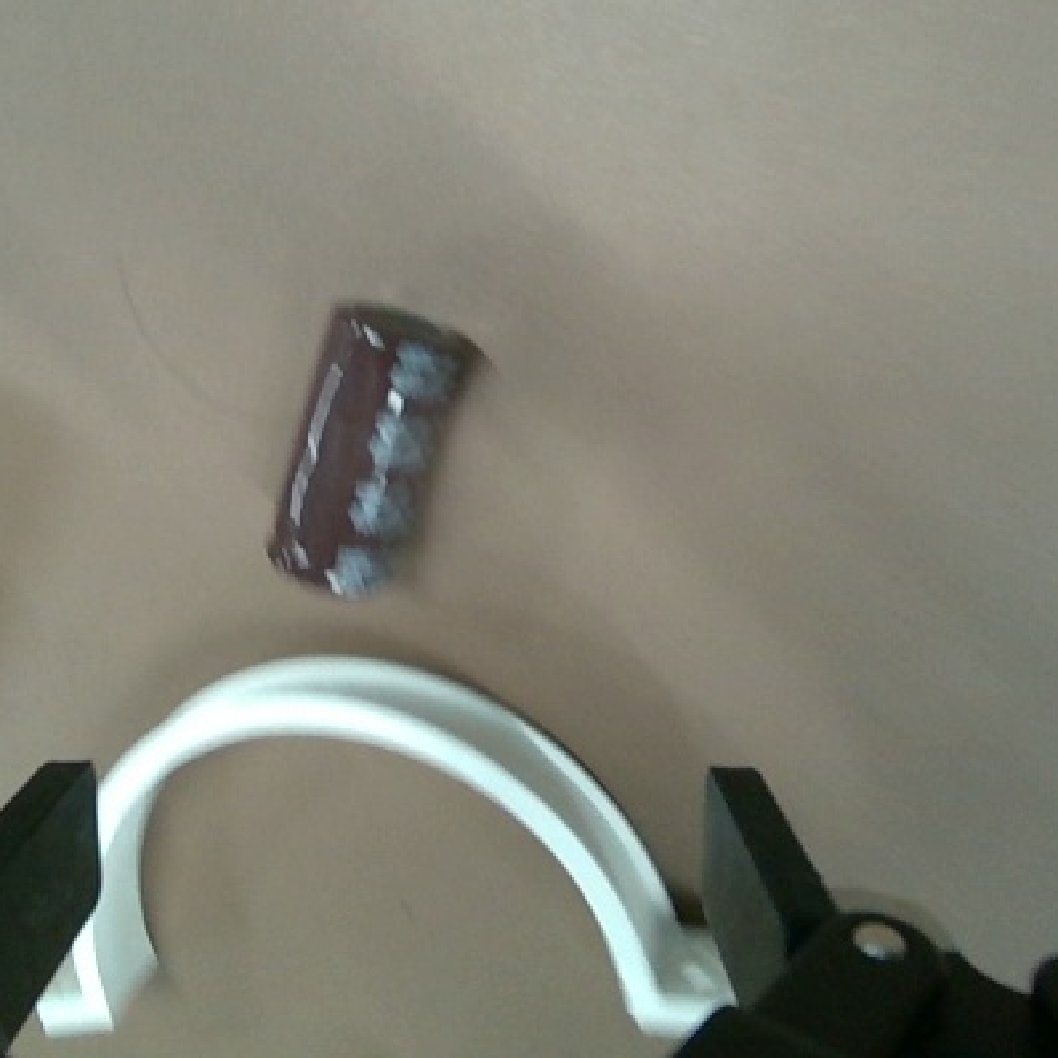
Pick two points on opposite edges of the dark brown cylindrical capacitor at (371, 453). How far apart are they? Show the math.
Physical span ≈ 3.0 cm
Edge pixels: (301, 428), (426, 473)
Apparent span = sqrt((426 - 301)^2 + (473 - 428)^2) = 133 px
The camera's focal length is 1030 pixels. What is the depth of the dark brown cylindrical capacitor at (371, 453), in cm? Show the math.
Depth = focal length * physical span / apparent span = 1030 * 3.0 / 133 = 23.2 cm
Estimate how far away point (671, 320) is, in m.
0.224
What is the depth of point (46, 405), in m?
0.272
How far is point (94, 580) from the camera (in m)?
0.280
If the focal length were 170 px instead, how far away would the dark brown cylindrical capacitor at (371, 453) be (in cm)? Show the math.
Depth = focal length * physical span / apparent span = 170 * 3.0 / 133 = 3.8 cm
